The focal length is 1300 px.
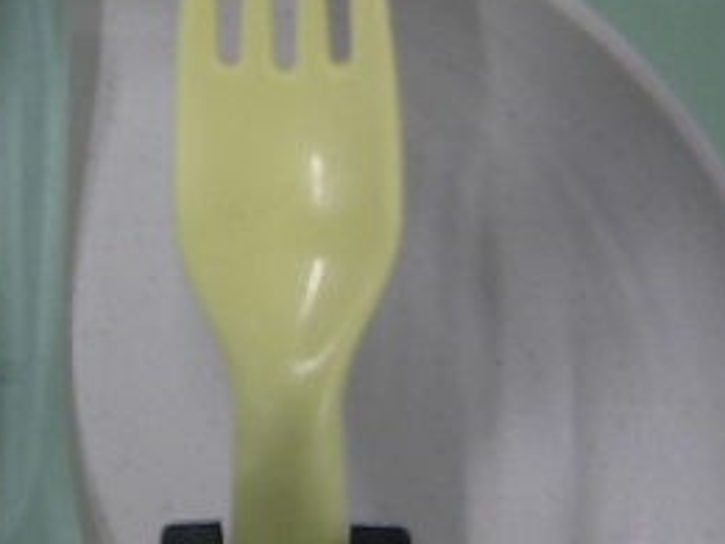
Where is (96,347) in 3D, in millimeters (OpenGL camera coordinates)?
(-40, -12, -195)

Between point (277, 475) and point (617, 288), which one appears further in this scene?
point (617, 288)

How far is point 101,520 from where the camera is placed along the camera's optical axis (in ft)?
0.66

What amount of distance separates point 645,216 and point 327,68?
53 millimetres

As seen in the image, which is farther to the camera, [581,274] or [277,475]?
[581,274]

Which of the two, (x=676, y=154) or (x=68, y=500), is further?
(x=68, y=500)

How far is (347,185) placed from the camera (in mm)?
163

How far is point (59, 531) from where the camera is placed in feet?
0.66

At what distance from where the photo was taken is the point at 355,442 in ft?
0.67

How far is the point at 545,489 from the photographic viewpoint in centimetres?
21.0

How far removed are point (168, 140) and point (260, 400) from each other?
4.9 cm

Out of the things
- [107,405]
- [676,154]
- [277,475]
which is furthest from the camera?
[107,405]

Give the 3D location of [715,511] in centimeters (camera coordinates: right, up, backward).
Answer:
(5.0, -3.4, -20.0)

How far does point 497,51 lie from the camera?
7.15 inches

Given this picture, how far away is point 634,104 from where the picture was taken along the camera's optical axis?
17.6 cm

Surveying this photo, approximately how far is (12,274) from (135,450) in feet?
0.11

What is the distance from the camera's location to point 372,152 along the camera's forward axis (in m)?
0.16

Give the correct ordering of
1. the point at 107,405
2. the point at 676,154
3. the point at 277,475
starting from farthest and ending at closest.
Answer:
the point at 107,405 → the point at 676,154 → the point at 277,475

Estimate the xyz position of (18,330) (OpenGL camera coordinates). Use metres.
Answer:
(-0.050, -0.009, -0.188)

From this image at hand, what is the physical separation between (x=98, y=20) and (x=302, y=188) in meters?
0.04

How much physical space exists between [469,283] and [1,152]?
73 mm

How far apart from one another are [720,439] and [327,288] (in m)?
0.07

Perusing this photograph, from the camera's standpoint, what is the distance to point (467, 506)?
0.21m
